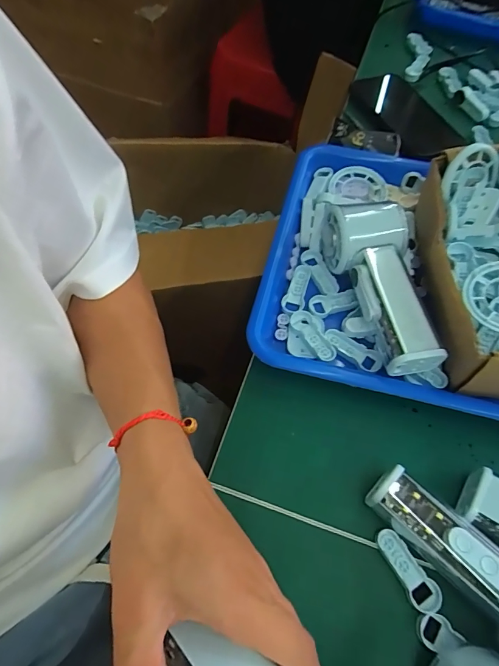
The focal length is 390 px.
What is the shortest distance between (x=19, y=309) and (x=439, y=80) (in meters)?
0.556

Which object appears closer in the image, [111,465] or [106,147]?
[106,147]

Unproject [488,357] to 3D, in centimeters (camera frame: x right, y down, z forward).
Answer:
(14.9, 1.5, 24.3)

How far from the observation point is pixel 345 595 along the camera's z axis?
0.860ft

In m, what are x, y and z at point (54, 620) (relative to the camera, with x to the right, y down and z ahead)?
(-0.147, 0.217, 0.294)

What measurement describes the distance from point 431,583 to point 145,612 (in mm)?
187

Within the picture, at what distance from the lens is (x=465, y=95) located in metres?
0.465

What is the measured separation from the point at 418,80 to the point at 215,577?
0.588 metres

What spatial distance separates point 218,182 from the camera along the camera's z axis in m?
0.771

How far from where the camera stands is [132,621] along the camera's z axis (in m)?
0.160

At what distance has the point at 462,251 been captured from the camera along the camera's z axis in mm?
295

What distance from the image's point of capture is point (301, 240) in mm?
366

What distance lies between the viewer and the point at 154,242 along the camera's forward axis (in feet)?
1.823

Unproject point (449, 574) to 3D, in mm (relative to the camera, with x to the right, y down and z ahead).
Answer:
(127, 154, 248)

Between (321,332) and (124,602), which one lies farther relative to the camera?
(321,332)

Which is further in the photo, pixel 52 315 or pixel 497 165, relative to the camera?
pixel 497 165

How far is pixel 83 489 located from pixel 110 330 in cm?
11.6

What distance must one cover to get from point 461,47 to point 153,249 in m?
0.490

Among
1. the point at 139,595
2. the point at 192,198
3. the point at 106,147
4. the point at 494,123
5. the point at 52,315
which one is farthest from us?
the point at 192,198

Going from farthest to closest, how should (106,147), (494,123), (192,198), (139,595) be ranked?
(192,198) > (494,123) > (106,147) > (139,595)

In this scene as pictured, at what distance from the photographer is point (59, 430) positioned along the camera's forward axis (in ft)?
0.872

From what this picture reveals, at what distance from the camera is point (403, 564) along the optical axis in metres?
0.253

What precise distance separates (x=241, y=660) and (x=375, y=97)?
516 millimetres
